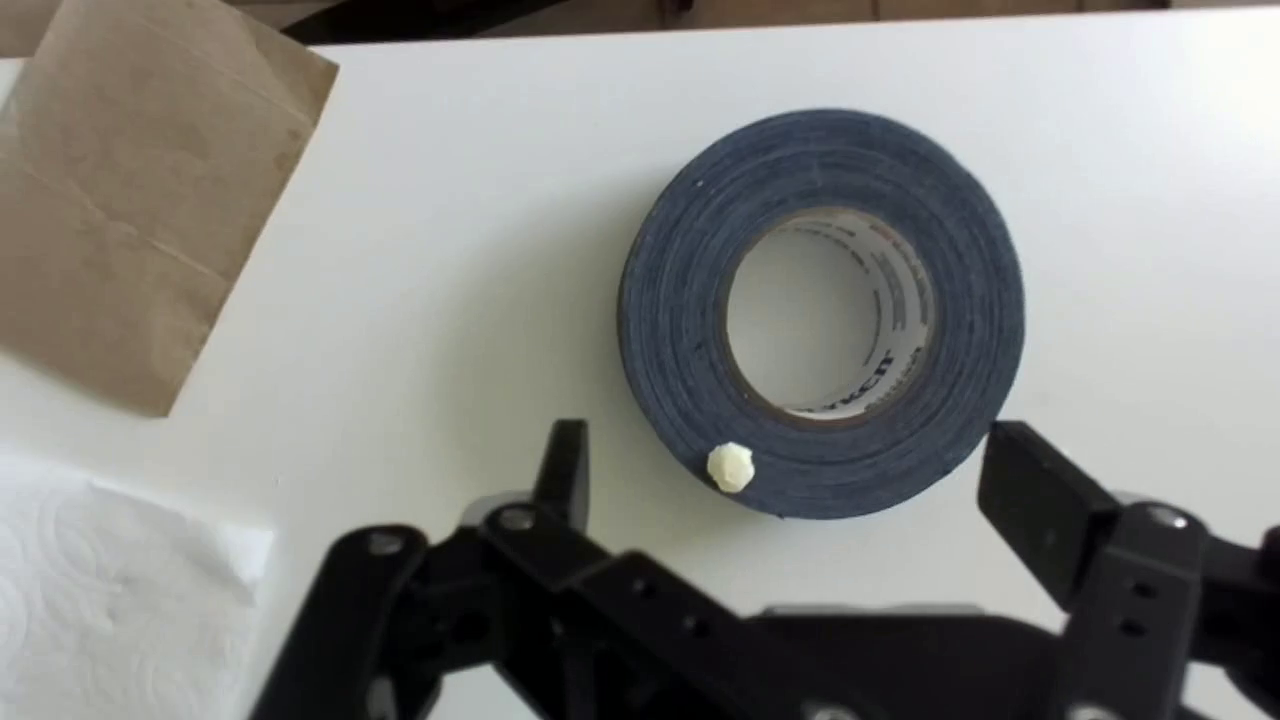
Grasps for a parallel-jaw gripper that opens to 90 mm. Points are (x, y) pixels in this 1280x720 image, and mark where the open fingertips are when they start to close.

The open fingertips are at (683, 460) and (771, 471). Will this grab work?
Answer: Yes

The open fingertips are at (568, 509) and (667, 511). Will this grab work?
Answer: No

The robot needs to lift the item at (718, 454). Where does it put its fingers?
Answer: [[679, 467], [774, 465]]

